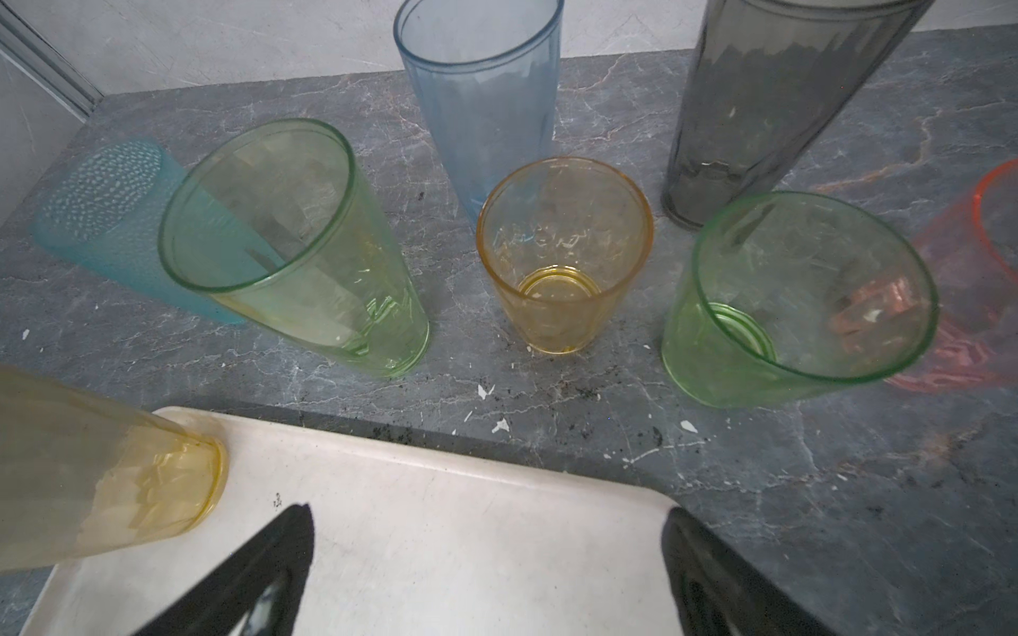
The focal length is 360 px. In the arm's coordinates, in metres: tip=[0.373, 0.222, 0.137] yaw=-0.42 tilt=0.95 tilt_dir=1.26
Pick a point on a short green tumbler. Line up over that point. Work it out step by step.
Short green tumbler: at (326, 263)
Where the gripper would land: (525, 521)
Offset right in the image ≈ -0.062 m
Offset up in the image ≈ 0.080 m
Image right, in the arm's axes = (cos(yaw), sin(yaw)) = (cos(-0.42), sin(-0.42)) = (0.913, -0.408)
Image up, in the arm's axes = (-sin(yaw), cos(yaw)) = (0.408, 0.913)
Move = offset right × image right + offset up × image up = -0.062 × (0.913, -0.408) + 0.080 × (0.408, 0.913) = (-0.024, 0.098) m
Goal = tip + move = (0.373, 0.222) + (-0.024, 0.098) = (0.349, 0.320) m
Distance to move = √((-0.024)² + 0.098²) = 0.101 m
Lined up already (within 0.02 m)? 0.101 ≥ 0.02, so no
